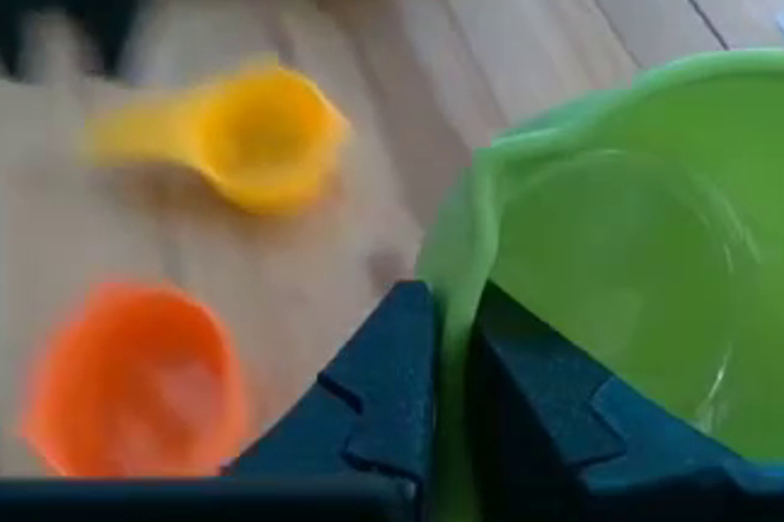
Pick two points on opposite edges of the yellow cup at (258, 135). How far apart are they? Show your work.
Real size ≈ 10.5 cm
Edge pixels: (147, 100), (336, 160)
Size in the image = √((336 - 147)² + (160 - 100)²) = 198 px
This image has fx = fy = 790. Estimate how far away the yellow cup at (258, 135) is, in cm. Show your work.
Depth = focal length × real size / size in the image = 790 × 10.5 / 198 = 41.9 cm
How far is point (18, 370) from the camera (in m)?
0.378
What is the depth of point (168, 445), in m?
0.348
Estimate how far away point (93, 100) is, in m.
0.462
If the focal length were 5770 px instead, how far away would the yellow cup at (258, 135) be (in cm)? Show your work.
Depth = focal length × real size / size in the image = 5770 × 10.5 / 198 = 306.0 cm
